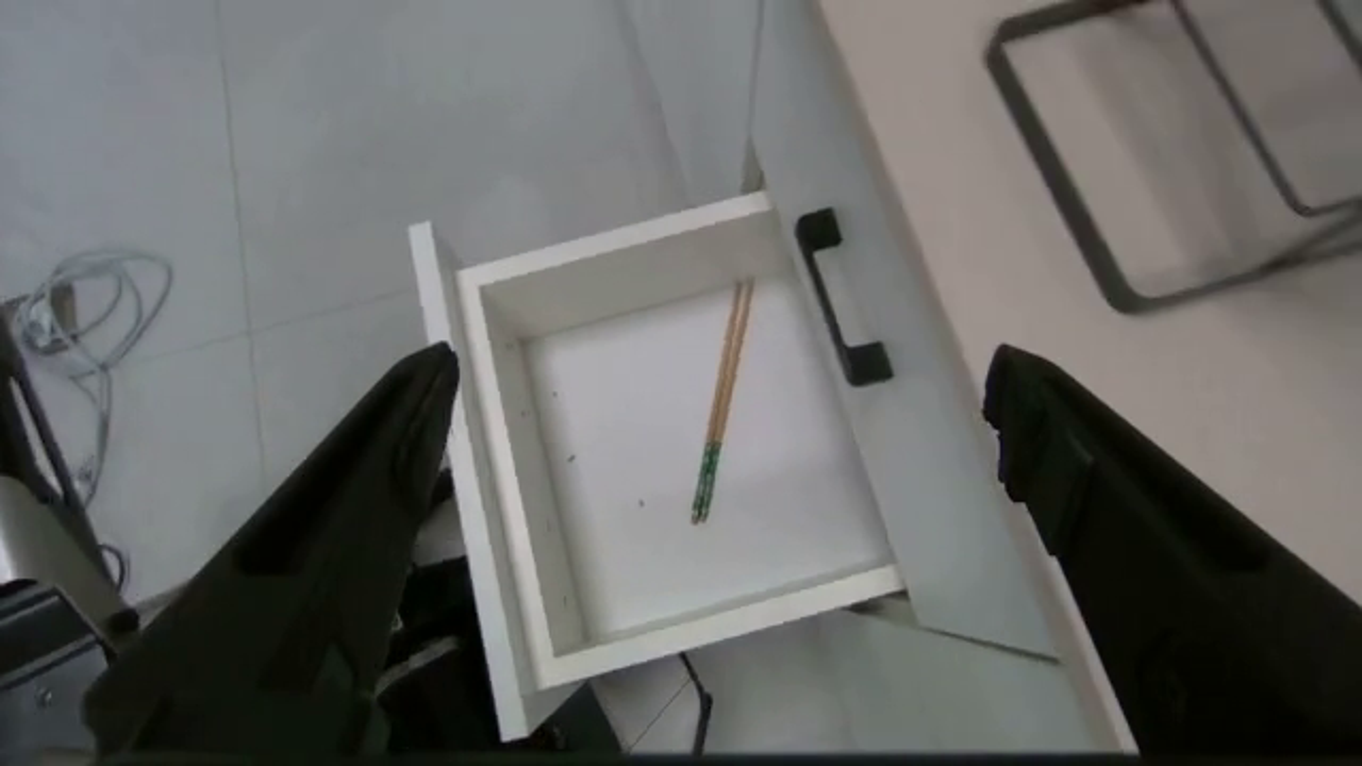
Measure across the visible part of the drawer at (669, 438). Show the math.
Physical span ~ 33.0 cm
Opposite edges: (629, 228), (709, 641)
Span in pixels = sqrt((709 - 629)**2 + (641 - 228)**2) = 421 px
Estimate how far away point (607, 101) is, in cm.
120.6
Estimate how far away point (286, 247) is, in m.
1.193
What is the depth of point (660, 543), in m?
0.646
